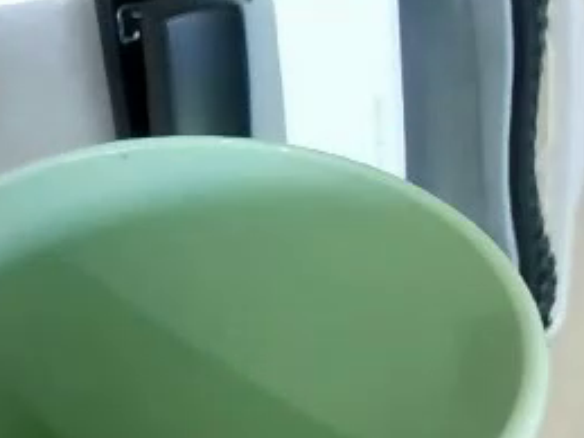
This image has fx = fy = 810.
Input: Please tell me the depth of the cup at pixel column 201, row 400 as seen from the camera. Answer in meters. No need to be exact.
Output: 0.14 m
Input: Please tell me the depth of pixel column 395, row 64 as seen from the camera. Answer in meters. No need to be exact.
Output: 0.28 m
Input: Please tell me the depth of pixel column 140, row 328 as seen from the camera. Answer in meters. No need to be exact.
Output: 0.13 m
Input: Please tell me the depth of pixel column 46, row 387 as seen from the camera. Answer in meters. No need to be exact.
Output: 0.13 m
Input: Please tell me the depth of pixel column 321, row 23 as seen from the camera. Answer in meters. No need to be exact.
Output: 0.26 m
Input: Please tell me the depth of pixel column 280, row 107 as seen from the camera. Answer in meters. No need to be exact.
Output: 0.26 m
